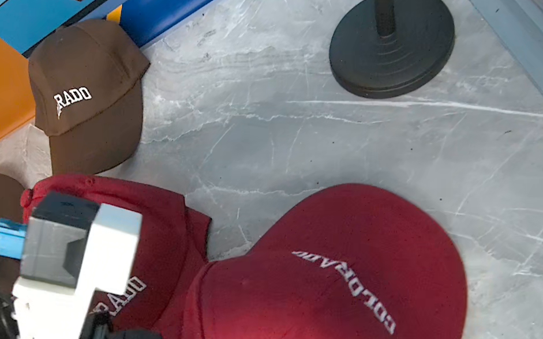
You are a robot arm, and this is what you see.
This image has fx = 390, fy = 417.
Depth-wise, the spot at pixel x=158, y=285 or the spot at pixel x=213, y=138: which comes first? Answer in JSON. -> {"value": "spot at pixel x=158, y=285"}
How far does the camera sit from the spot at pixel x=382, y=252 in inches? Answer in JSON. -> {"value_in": 11.9}
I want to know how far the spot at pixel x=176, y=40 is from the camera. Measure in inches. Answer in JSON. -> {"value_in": 21.5}
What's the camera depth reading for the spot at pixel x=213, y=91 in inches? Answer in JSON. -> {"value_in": 19.1}
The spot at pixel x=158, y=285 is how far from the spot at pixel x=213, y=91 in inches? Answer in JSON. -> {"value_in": 9.5}
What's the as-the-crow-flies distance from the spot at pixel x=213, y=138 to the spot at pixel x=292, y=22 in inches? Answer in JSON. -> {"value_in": 6.3}
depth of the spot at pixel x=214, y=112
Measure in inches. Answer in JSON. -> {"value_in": 18.5}
